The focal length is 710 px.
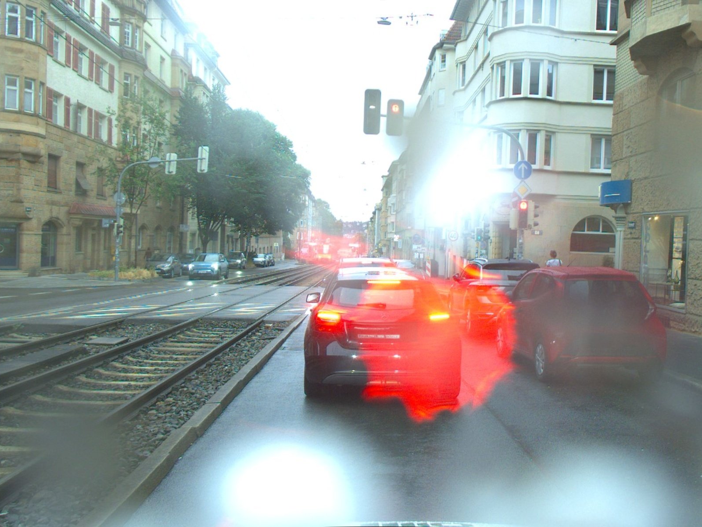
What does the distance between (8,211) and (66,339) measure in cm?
2439

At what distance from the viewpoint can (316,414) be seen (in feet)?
24.3

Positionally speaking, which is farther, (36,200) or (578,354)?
(36,200)

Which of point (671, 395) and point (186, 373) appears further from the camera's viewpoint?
point (186, 373)

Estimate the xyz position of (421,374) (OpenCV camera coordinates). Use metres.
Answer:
(0.75, 1.12, 7.49)

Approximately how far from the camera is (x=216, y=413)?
6.75 metres

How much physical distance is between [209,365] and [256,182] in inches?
1845

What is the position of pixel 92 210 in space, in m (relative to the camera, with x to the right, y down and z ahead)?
(-15.12, -2.96, 42.14)

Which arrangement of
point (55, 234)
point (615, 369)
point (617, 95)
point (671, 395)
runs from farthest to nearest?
point (55, 234) > point (617, 95) > point (615, 369) > point (671, 395)

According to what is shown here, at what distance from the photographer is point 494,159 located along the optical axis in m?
34.9

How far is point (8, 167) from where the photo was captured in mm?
34318

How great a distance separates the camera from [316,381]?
7.54m

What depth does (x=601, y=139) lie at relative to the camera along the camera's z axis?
3435 centimetres

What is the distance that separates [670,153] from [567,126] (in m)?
19.1

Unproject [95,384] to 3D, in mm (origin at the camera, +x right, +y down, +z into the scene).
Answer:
(-3299, 1486, 9332)

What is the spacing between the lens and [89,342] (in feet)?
41.2

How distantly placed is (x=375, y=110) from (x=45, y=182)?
22.3 metres

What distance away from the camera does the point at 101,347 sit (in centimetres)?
1222

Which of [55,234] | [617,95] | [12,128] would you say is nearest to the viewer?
[617,95]

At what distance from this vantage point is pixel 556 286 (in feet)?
30.5

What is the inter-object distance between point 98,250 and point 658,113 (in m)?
36.6

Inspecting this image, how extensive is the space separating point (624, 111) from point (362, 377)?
551 inches
